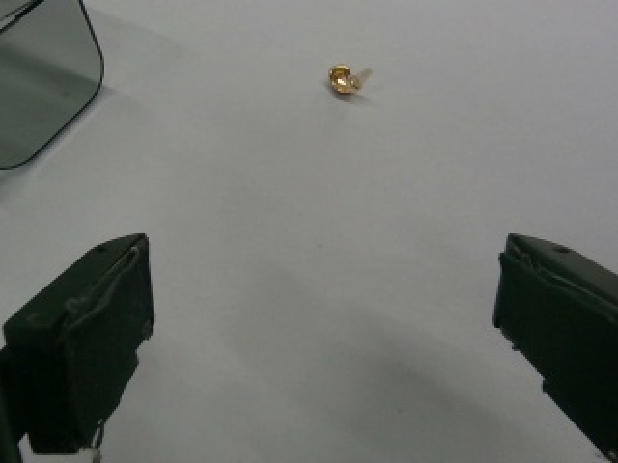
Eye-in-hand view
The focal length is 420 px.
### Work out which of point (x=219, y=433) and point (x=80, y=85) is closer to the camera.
point (x=219, y=433)

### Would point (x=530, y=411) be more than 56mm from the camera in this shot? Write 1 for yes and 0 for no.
1

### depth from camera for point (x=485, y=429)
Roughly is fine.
119mm

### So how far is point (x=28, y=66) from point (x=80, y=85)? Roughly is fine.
25mm

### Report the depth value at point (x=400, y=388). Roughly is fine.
122mm

